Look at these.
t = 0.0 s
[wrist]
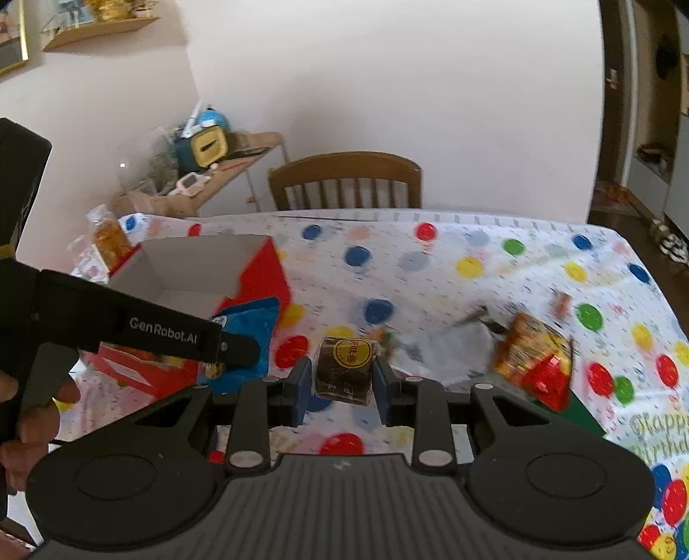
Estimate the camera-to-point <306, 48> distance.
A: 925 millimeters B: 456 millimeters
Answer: A
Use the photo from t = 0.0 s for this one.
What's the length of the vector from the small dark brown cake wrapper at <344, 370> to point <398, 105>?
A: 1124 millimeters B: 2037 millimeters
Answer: A
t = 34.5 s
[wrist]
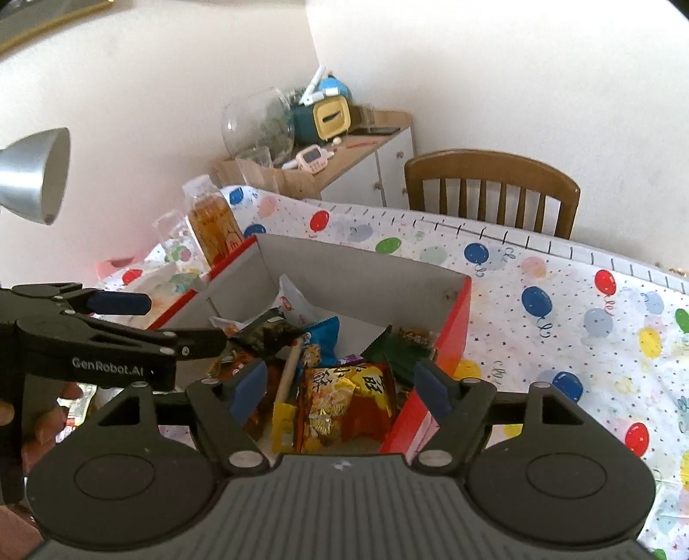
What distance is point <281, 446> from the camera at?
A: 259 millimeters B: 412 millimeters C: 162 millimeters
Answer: A
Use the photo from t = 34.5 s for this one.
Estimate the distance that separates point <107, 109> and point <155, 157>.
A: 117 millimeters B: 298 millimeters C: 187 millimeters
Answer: C
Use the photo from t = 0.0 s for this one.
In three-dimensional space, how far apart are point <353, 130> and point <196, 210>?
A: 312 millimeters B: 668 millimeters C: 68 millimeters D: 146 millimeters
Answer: B
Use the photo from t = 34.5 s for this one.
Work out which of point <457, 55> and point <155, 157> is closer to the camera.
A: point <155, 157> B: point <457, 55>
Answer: A
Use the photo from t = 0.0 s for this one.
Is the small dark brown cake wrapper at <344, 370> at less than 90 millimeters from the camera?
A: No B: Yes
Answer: A
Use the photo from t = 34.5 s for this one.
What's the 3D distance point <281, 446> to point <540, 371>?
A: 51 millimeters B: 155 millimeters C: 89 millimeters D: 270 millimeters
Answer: D
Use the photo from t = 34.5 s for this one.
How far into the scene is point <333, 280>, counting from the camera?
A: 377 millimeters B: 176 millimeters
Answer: A
